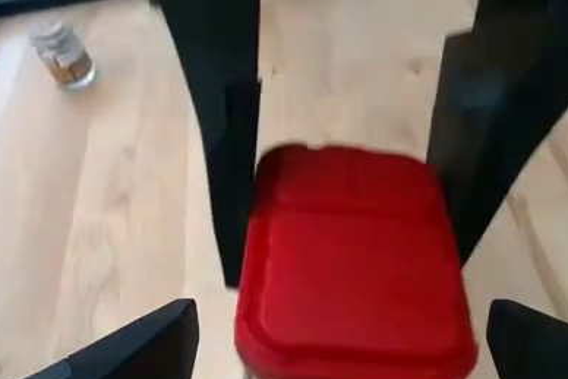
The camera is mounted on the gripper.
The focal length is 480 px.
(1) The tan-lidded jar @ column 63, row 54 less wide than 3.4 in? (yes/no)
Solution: Yes.
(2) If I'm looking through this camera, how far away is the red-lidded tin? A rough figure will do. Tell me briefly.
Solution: The camera is 3 in from the red-lidded tin.
